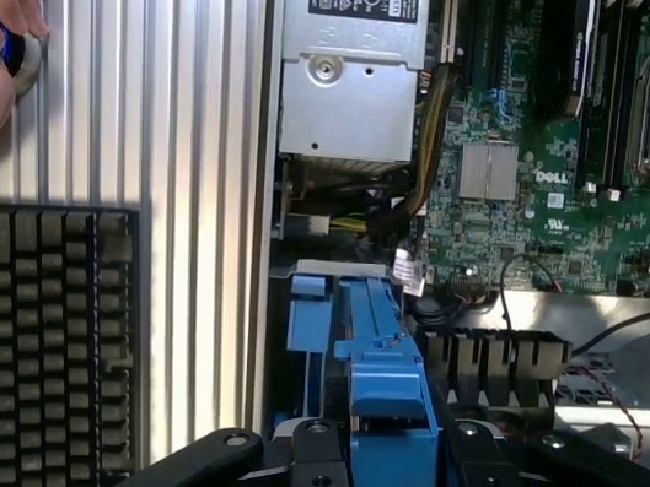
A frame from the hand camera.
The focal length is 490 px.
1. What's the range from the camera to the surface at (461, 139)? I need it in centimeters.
37.6cm
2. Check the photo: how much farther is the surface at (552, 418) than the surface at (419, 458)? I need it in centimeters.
20.2cm
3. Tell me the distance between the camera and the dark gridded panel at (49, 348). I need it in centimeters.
37.9cm
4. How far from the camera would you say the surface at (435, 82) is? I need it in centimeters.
29.3cm
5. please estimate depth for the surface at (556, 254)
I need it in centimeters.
38.5cm
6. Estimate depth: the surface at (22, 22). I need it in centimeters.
35.4cm
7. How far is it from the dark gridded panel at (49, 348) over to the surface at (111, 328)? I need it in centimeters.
5.3cm
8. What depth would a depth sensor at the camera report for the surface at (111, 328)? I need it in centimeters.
37.2cm
